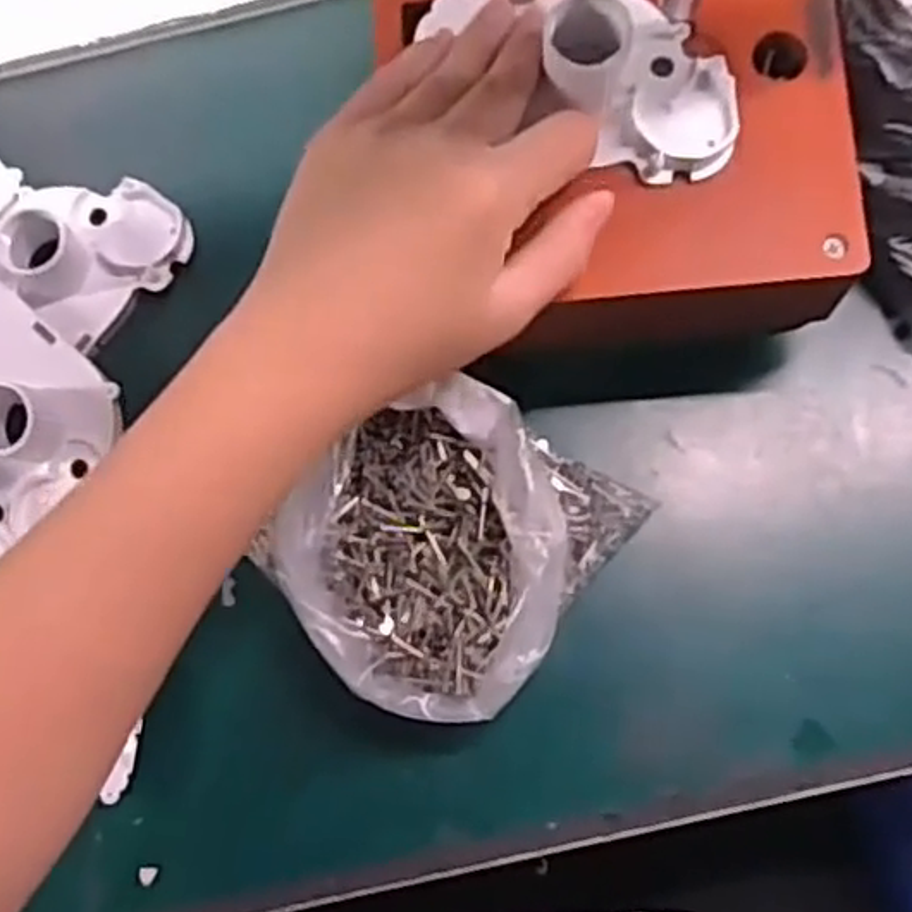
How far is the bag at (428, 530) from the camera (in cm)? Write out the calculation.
Opposite edges: (518, 409), (329, 668)
True size ≈ 11.3 cm
Size in pixels = √((518 − 329)² + (668 − 409)²) = 321 px
Focal length ≈ 1090 px
Distance = focal length × true size / size in pixels = 1090 × 11.3 / 321 = 38.4 cm
